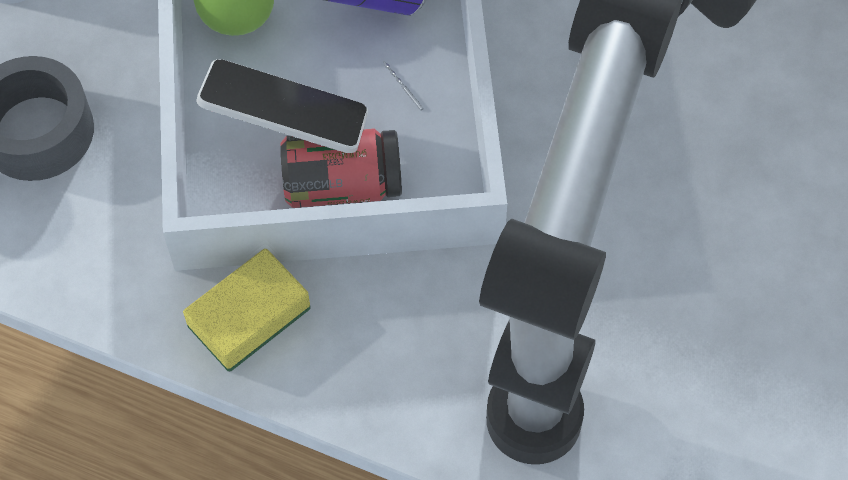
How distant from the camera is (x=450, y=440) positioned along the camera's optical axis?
144.2 centimetres

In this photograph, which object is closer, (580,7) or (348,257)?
(580,7)

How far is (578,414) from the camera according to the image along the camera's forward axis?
1415 millimetres

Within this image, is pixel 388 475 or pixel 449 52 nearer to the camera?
pixel 388 475

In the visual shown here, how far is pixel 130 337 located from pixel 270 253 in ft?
0.475

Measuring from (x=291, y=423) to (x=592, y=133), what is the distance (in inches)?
16.87

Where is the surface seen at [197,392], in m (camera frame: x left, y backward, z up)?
(0.198, -1.466, -0.133)

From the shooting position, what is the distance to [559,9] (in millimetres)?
1648

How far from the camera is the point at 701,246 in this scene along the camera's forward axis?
1527 mm

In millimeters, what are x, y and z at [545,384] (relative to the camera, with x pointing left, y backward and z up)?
(-95, -1307, -113)

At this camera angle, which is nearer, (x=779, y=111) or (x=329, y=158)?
(x=329, y=158)

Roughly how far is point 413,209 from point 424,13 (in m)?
0.267

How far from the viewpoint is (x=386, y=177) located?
1500 mm

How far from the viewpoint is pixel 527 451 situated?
1.404m

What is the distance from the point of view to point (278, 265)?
1.484 m

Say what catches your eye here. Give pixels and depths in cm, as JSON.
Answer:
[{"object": "phone", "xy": [283, 106], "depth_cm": 150.0}]

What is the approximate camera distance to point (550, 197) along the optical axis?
1147 mm

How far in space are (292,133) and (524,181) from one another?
0.227 m
